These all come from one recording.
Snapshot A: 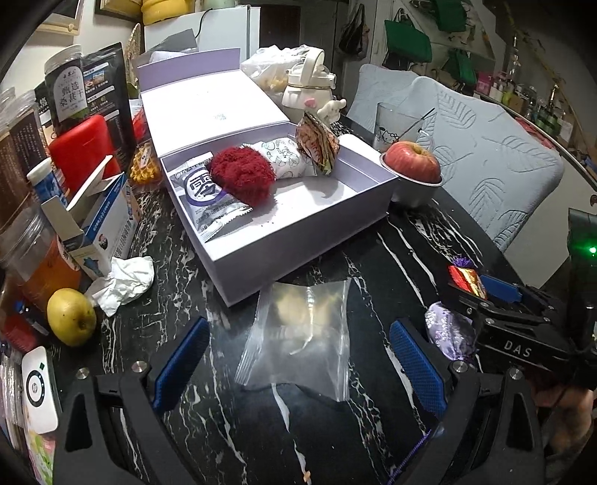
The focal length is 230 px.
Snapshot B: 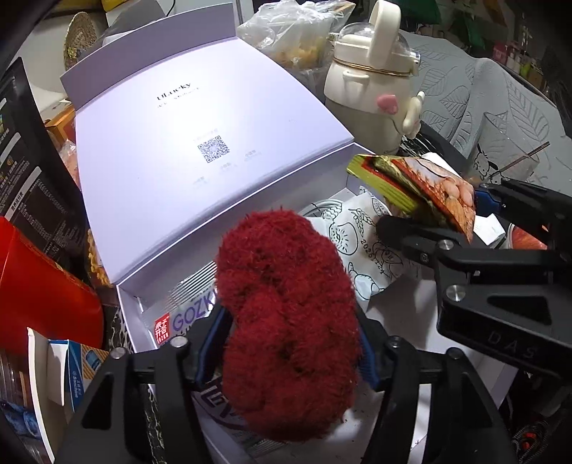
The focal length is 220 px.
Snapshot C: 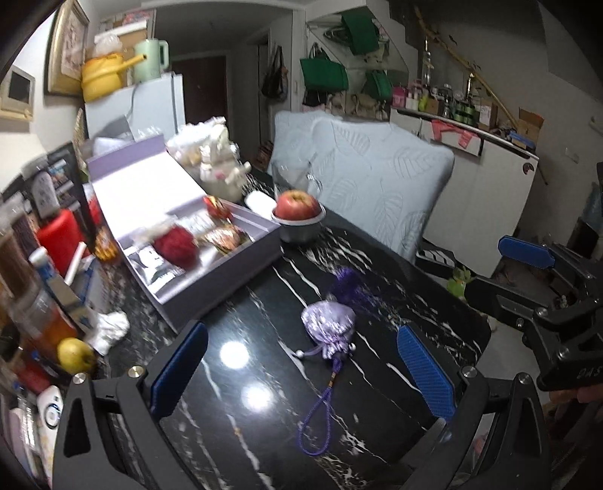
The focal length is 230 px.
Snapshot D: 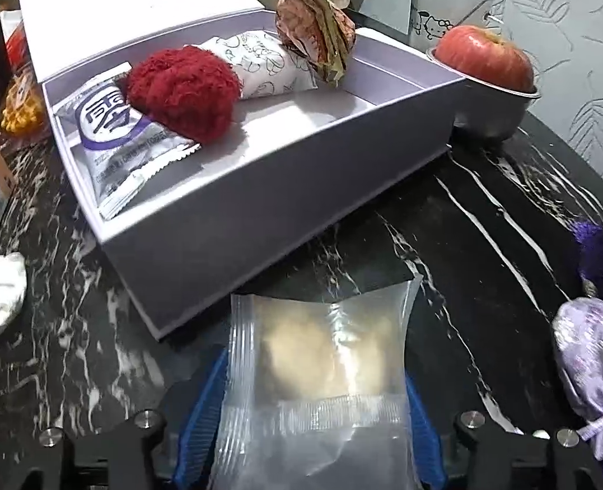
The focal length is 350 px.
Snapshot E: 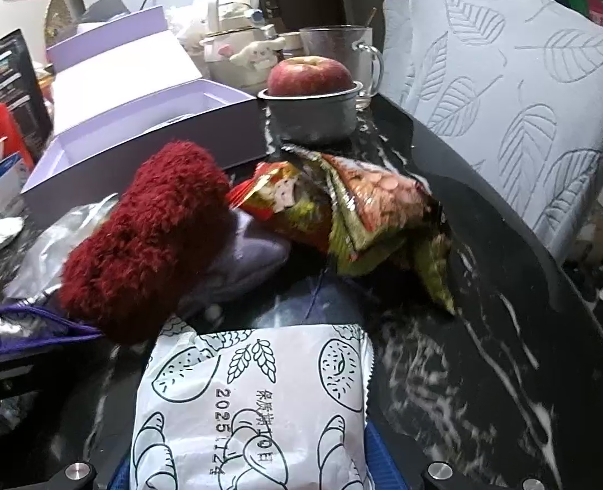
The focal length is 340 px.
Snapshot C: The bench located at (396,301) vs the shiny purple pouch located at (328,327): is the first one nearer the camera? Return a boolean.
false
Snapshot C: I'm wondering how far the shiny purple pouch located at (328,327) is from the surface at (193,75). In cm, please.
about 410.3cm
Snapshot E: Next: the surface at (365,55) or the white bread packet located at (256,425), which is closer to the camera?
the white bread packet located at (256,425)
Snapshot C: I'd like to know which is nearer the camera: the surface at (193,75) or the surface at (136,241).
the surface at (136,241)
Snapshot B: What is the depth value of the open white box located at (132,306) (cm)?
about 11.5cm
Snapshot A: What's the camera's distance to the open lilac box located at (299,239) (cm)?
about 19.0cm
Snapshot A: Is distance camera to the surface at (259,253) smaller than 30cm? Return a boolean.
true
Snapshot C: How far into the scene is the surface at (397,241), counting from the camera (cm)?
about 52.5cm
